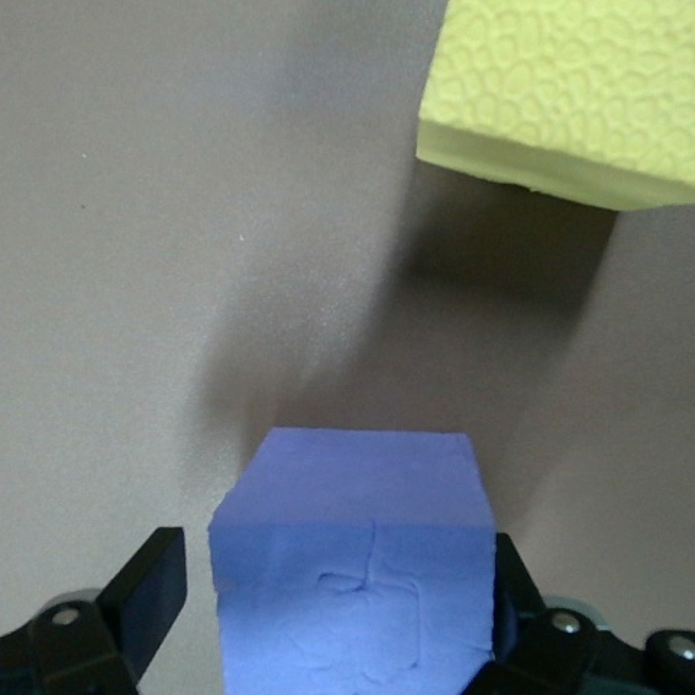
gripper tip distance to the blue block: 49 millimeters
